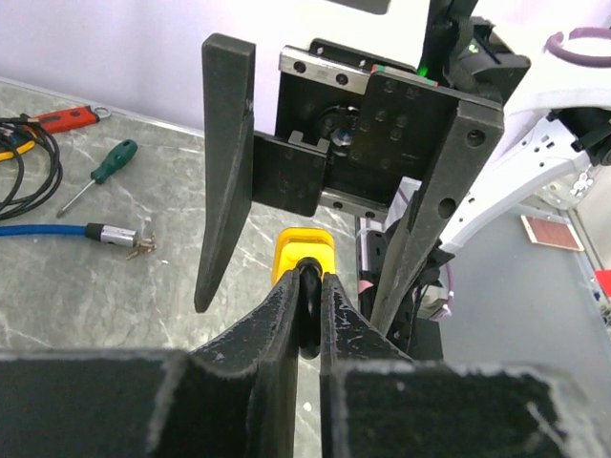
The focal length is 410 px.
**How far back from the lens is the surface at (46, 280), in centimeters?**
That's 50.6 centimeters.

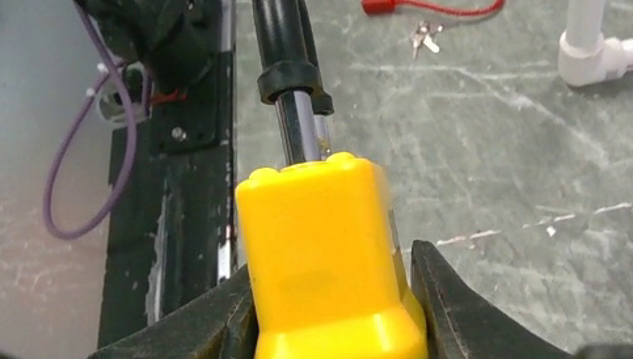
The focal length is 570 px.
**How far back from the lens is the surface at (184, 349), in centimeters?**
That's 8.0 centimeters.

